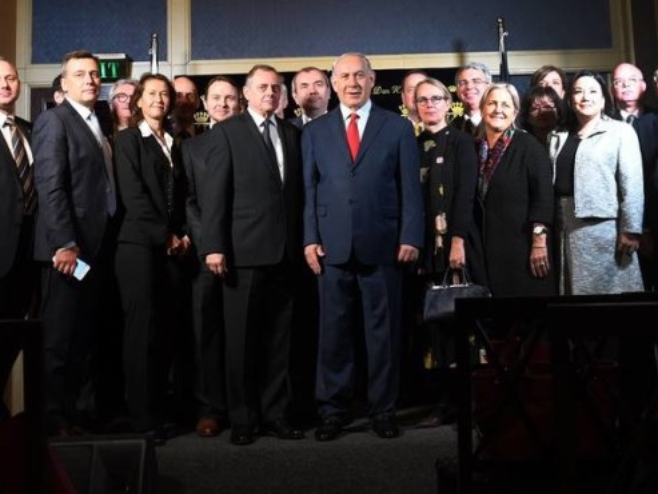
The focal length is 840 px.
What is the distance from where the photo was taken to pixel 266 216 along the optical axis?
3185mm

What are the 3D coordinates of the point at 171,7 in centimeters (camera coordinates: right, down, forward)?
(-113, -172, 610)

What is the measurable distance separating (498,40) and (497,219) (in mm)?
2941

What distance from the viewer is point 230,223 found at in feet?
10.6

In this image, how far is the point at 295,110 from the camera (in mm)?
5718

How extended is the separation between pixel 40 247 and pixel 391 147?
135 cm

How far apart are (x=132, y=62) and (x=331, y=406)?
12.6ft

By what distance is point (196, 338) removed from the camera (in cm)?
330

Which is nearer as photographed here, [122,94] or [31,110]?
[122,94]

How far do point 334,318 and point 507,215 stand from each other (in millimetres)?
831

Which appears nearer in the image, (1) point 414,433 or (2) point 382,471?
(2) point 382,471

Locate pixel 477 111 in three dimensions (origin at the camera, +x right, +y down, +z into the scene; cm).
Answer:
(68, -62, 382)

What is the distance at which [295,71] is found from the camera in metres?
6.00

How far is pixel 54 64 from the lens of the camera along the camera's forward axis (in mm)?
6051

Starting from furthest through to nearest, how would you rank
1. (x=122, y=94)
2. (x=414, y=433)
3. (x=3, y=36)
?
(x=3, y=36) > (x=122, y=94) > (x=414, y=433)

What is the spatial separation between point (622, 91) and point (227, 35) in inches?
127

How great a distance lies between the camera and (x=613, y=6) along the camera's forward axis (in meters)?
5.88

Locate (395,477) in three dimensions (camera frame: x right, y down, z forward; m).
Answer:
(0.20, 0.68, 2.48)

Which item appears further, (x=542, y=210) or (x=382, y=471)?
(x=542, y=210)

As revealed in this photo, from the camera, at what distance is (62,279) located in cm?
312

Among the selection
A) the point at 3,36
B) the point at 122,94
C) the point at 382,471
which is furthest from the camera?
the point at 3,36

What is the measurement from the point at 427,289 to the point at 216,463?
3.82ft

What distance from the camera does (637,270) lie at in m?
3.35
